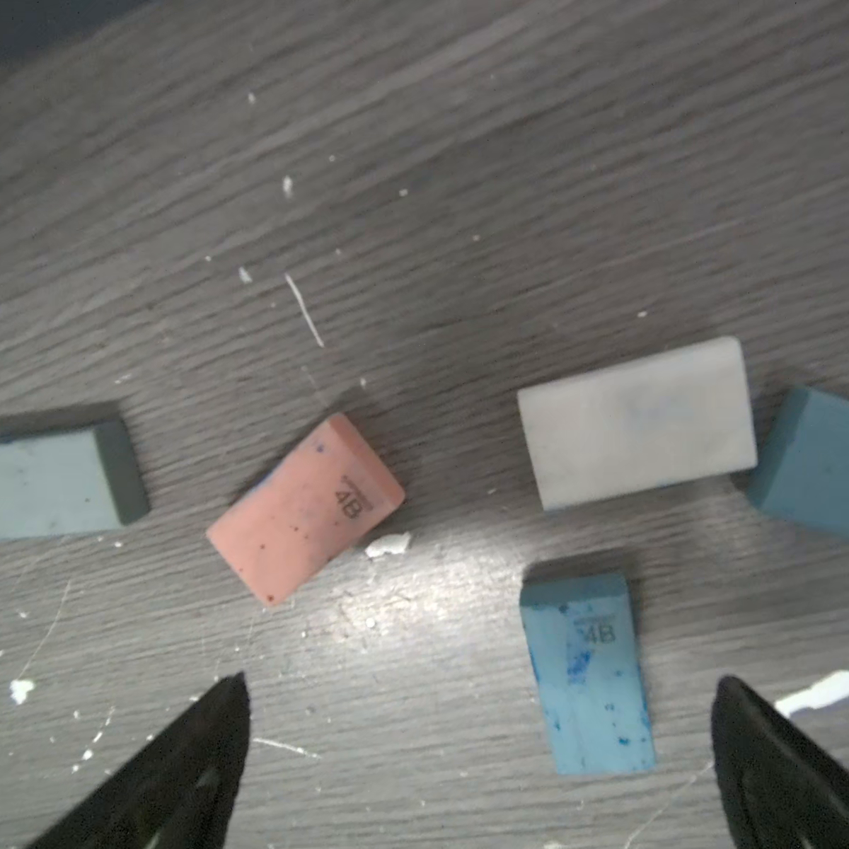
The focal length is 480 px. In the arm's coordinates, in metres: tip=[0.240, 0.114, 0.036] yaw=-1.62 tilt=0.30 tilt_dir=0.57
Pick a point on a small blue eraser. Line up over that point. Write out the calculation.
Small blue eraser: at (591, 676)
Where the gripper would land: (512, 618)
Gap right in the image: about 0.019 m
Gap up in the image: about -0.007 m
Image right, in the arm's axes = (cos(yaw), sin(yaw)) = (cos(-1.62), sin(-1.62)) = (-0.049, -0.999)
Image up, in the arm's axes = (-sin(yaw), cos(yaw)) = (0.999, -0.049)
Move = gap right * image right + gap up * image up = 0.019 * (-0.049, -0.999) + (-0.007) * (0.999, -0.049) = (-0.008, -0.019) m
New position = tip + move = (0.240, 0.114) + (-0.008, -0.019) = (0.232, 0.095) m
Length of the move = sqrt((-0.008)^2 + (-0.019)^2) = 0.021 m
Lined up already (within 0.02 m)? 0.021 >= 0.02, so no
